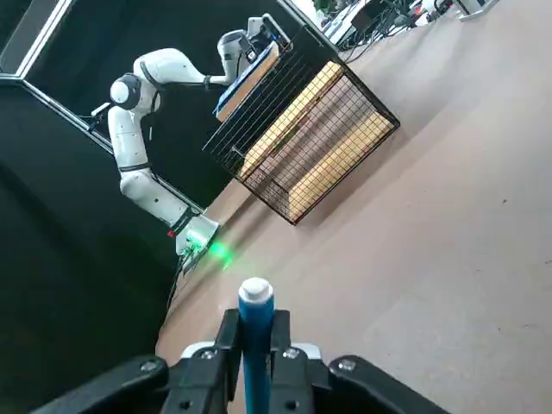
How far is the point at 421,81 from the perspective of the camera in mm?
674

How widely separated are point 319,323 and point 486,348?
0.703 ft

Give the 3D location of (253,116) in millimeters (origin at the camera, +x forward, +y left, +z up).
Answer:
(688, 49, 191)

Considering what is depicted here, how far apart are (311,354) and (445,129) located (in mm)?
469

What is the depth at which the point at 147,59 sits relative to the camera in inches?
45.15

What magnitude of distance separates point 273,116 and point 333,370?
2.075ft

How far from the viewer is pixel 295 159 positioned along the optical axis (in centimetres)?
76.8

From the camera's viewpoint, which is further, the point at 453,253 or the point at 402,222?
the point at 402,222

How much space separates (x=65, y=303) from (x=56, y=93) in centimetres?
118.0

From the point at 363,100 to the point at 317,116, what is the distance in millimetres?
111

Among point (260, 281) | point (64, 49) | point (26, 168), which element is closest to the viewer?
point (260, 281)

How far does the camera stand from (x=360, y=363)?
10.1 cm

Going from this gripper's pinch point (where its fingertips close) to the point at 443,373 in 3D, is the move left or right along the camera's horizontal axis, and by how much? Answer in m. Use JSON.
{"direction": "right", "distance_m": 0.143}

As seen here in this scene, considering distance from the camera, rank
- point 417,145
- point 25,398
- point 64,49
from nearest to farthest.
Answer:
1. point 417,145
2. point 25,398
3. point 64,49

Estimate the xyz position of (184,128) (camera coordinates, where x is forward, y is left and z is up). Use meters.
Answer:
(1.804, 0.503, 0.431)

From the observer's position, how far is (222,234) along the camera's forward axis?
3.994 ft

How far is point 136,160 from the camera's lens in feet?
3.870

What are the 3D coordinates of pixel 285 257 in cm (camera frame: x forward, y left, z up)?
(65.5, -1.5, -9.6)

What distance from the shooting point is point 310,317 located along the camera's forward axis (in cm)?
46.0

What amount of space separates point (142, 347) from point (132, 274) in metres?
0.292

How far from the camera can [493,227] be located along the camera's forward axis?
316mm

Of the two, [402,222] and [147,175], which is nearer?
[402,222]

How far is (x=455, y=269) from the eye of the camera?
321 millimetres

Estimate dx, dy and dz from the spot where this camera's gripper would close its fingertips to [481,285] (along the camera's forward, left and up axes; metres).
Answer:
(0.133, -0.187, -0.013)

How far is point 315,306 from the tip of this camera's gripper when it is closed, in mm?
329

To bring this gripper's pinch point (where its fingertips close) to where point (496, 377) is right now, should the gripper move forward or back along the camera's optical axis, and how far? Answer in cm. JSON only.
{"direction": "forward", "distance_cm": 8.0}

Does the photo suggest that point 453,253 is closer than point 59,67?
Yes
